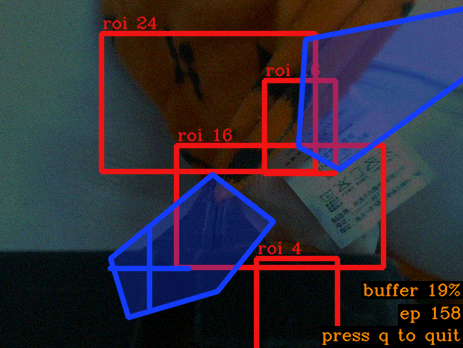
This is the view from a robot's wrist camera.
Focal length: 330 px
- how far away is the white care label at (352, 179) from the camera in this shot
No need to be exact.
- Approx. 14 cm.
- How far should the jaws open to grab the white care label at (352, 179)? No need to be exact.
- Approx. 5 cm.
